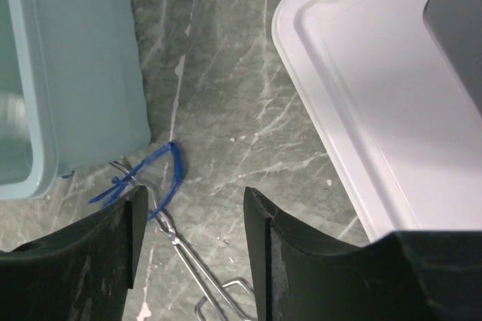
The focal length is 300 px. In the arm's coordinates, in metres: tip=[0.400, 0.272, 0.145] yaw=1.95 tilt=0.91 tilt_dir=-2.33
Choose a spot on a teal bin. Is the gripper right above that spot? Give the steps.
Teal bin: pixel (47, 45)
Spot straight below the gripper: (271, 167)
Error right in the picture: about -0.116 m
Error up in the picture: about 0.090 m
Picture right, in the arm's axes = (cos(yaw), sin(yaw)) = (cos(1.95), sin(1.95)) = (-0.370, 0.929)
Picture up, in the arm's axes = (-sin(yaw), cos(yaw)) = (-0.929, -0.370)
Move = error right * picture right + error up * picture up = -0.116 * (-0.370, 0.929) + 0.090 * (-0.929, -0.370) = (-0.041, -0.141) m
Goal = tip + move = (0.400, 0.272) + (-0.041, -0.141) = (0.359, 0.131) m
Distance to move = sqrt((-0.041)^2 + (-0.141)^2) = 0.147 m
Lined up (within 0.02 m)? 0.147 >= 0.02, so no
